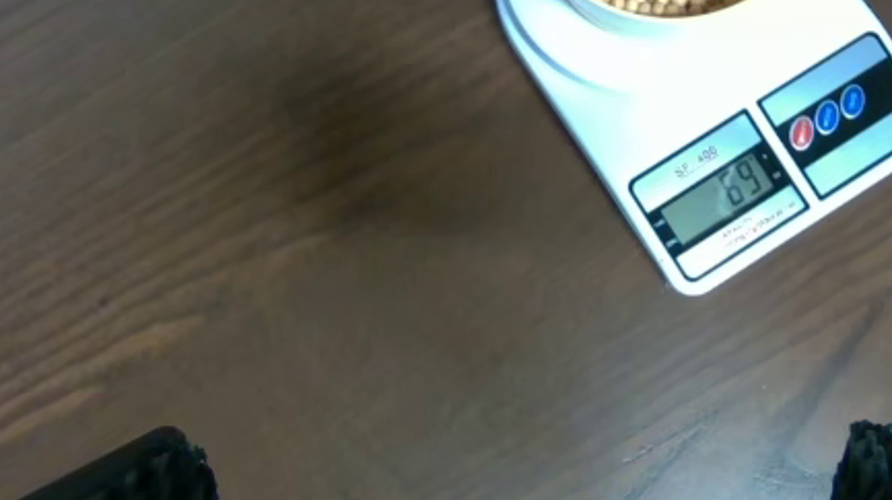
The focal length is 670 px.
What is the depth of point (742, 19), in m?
0.317
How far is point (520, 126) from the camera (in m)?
0.339
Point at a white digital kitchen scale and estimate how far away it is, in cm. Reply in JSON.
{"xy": [738, 120], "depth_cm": 31.2}
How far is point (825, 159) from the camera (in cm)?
31.2
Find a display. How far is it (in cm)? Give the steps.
Position in the image: (707, 206)
Edges: (672, 228), (762, 170)
Span in pixels = sqrt((762 - 672)**2 + (228 - 170)**2) = 107 px
Actual span ~ 5.1 cm
Distance = focal length * actual span / span in pixels = 670 * 5.1 / 107 = 31.9 cm
